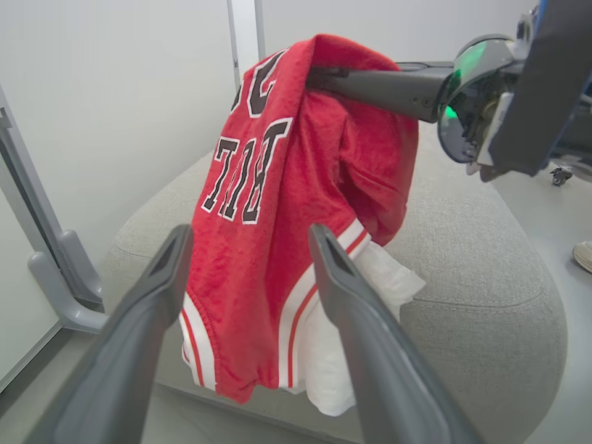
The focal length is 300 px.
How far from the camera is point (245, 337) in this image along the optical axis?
180 mm

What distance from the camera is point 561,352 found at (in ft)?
0.946

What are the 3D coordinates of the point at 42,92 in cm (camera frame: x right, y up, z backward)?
(-47.6, 24.5, -49.3)

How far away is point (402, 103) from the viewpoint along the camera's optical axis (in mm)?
165

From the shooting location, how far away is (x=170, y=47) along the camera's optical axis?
85.8 cm

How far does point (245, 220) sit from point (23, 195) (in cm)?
56.2

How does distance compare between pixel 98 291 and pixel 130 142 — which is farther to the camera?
pixel 130 142

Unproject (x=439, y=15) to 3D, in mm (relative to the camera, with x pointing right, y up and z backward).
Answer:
(514, 741, -1094)

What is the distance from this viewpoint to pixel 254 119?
0.201 meters

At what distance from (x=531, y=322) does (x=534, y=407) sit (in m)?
0.089

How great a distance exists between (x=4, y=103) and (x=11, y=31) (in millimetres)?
126

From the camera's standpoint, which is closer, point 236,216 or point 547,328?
point 236,216

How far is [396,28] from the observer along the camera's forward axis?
114.7 cm

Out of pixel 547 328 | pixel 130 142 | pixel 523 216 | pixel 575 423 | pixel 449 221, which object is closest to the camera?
pixel 547 328

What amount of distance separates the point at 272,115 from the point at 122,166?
27.37 inches

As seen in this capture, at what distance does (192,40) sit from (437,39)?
35.16 inches

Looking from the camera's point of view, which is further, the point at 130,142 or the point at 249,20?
the point at 249,20

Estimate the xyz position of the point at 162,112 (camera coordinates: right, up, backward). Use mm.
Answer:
(-402, 332, -855)

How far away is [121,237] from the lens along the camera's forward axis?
1.293 feet

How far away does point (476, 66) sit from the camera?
13.8 cm

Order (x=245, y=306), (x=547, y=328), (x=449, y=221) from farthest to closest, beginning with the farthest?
(x=449, y=221) → (x=547, y=328) → (x=245, y=306)

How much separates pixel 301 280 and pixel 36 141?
1.992 feet

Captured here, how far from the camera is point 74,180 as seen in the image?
0.586 m
